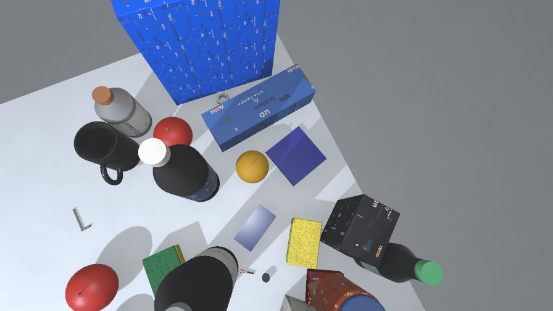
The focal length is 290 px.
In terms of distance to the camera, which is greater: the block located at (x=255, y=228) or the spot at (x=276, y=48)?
The spot at (x=276, y=48) lies farther out.
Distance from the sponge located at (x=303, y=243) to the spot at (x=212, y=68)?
Around 0.382 m.
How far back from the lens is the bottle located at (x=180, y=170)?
Close to 0.384 m.
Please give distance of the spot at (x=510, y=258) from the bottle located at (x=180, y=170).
Estimated: 1.515 m.
